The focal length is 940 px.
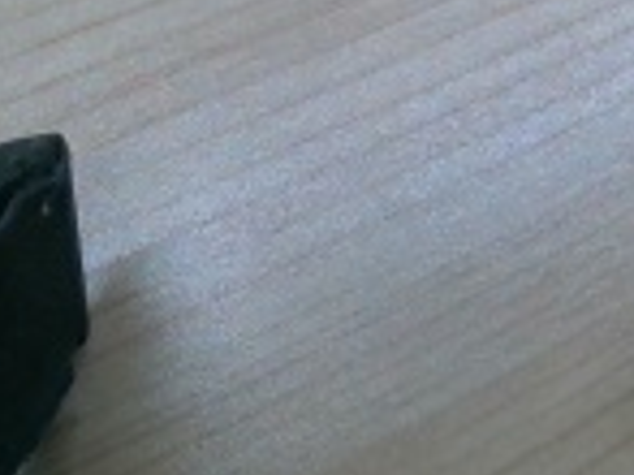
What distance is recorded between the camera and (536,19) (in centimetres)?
11.4

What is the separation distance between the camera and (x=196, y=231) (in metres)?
0.107

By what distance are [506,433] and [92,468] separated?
4.2cm

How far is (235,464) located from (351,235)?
0.089 ft

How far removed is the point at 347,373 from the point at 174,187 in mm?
29

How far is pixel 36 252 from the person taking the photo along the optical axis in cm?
8.1

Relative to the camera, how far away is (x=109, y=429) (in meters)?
0.100

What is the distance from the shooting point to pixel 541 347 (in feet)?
0.327

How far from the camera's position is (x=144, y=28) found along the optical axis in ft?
0.385

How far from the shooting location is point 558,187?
4.18 inches

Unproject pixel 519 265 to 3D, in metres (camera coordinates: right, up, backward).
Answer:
(0.022, -0.003, -0.103)

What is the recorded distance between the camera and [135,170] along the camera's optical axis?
110 millimetres

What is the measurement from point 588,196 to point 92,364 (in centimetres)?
5.7

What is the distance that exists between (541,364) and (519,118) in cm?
2.9

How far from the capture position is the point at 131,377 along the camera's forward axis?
10.1cm

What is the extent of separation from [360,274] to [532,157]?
2.4cm

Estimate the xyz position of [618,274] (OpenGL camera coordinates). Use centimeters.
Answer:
(3.3, -0.4, -10.2)

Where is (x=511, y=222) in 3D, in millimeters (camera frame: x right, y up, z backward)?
(22, 2, -105)
